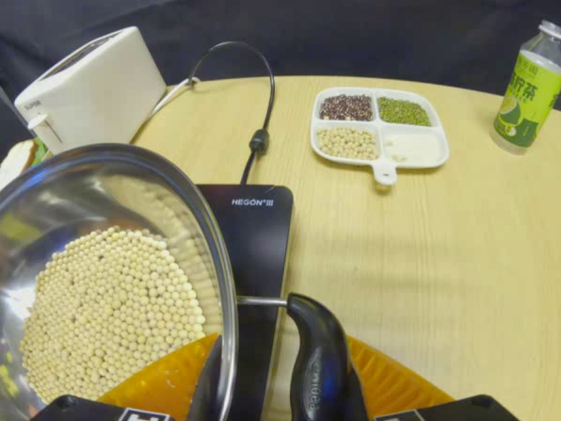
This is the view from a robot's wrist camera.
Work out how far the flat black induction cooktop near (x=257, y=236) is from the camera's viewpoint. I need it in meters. 0.218 m.
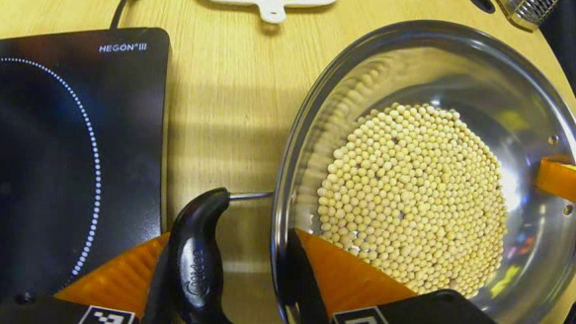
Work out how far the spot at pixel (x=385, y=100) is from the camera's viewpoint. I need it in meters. 0.233 m.
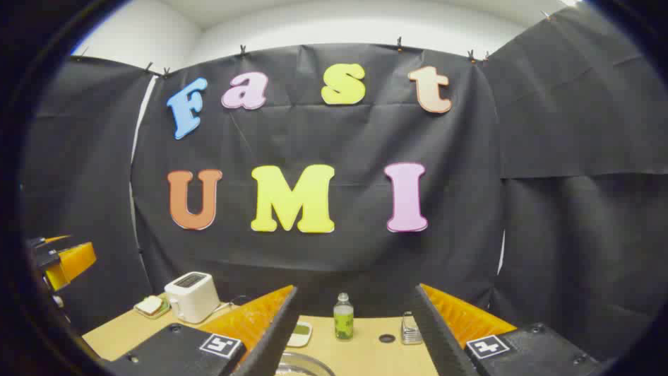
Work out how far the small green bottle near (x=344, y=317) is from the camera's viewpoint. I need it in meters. 0.556 m.
